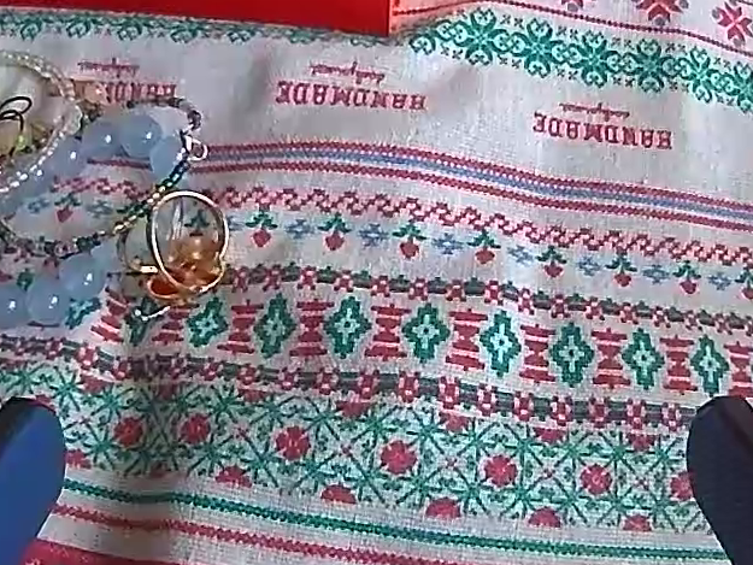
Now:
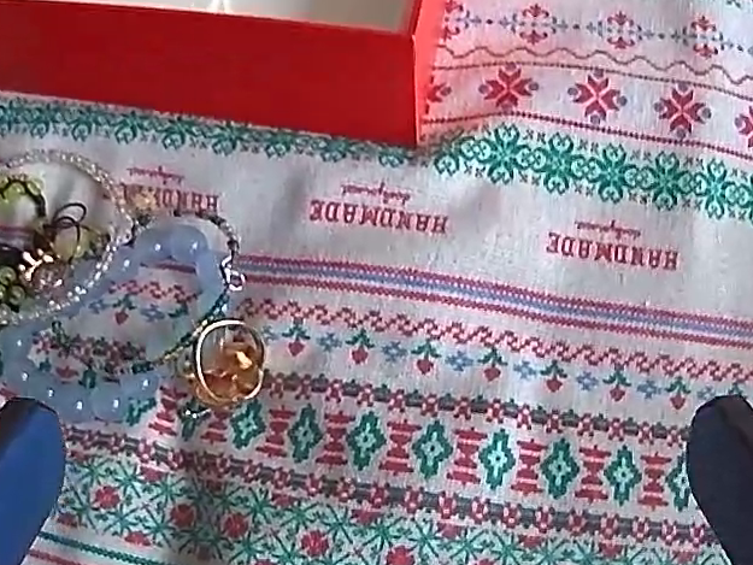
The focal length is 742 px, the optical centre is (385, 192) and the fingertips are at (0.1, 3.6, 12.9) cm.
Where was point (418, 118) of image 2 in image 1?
[390, 7]
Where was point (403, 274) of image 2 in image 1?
[380, 150]
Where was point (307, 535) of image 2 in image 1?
[283, 433]
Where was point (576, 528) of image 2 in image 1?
[599, 418]
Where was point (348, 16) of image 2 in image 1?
out of view
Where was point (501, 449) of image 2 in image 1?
[504, 333]
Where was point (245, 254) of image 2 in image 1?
[205, 138]
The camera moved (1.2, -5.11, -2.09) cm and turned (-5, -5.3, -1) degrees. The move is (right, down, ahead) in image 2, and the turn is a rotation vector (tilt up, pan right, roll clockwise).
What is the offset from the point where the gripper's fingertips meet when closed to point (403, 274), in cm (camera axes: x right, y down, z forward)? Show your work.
Match in image 1: (380, 150)
Lens distortion: small
Without the rotation = (380, 150) rotated by (5, 5.3, 1) degrees = (450, 85)
Disparity in y = 85 - 274 = -189 px
Pixels from centre = 85 - 192 = -107 px
Depth = (focal length × move down - pixels from centre × move ahead) / disparity = (742 × (-5.11) - (-107) × (-2.09)) / (-189) = (-3791.62 - 223.63) / (-189) = -4015.25 / (-189) = 21.2 cm
Right of the camera = (x - centre x) × depth / focal length = (403 - 385) × 21.2 / 742 = 0.5 cm
Down from the camera = (y - centre y) × depth / focal length = (274 - 192) × 21.2 / 742 = 2.3 cm
Offset = (right, down, depth) - fingertips = (0.5, 2.3, 21.2) - (0.1, 3.6, 12.9) = (0.4, -1.3, 8.3) cm
Would the fingertips close on that exact spot? no
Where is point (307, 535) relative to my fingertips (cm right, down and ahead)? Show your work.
Match in image 1: (283, 433)
Lens distortion: too large to triangulate
Estimated depth ≈ 17.7 cm
Right of the camera ≈ -2.0 cm
Down from the camera ≈ 8.9 cm
Offset = (right, down, depth) - fingertips = (-2.0, 8.9, 17.7) - (0.1, 3.6, 12.9) = (-2.1, 5.3, 4.8) cm
Would the fingertips close on that exact spot? no
